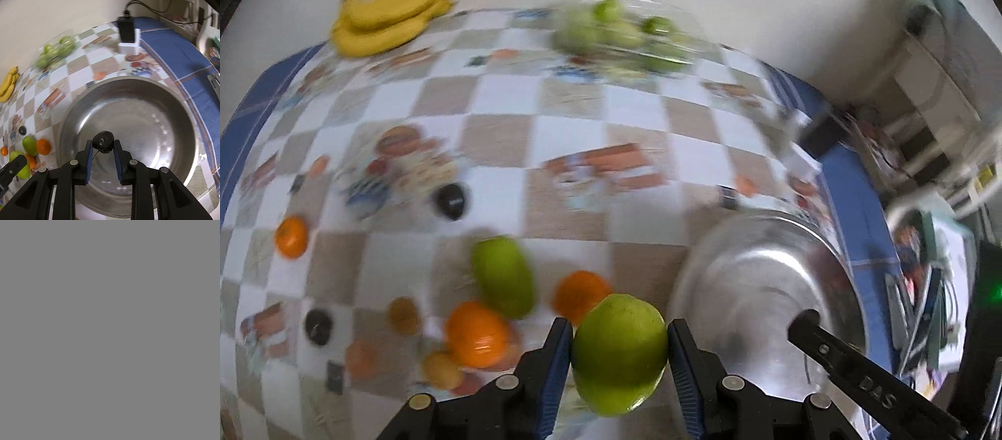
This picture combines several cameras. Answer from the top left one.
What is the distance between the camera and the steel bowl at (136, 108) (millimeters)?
About 182 mm.
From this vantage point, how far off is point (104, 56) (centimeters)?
About 25.4 cm.
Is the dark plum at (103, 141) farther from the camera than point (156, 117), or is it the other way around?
Point (156, 117).
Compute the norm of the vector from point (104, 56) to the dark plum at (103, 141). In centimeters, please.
About 22.9 cm.
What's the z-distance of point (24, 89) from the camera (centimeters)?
About 30.4 cm.
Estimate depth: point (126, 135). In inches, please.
About 6.7 in.
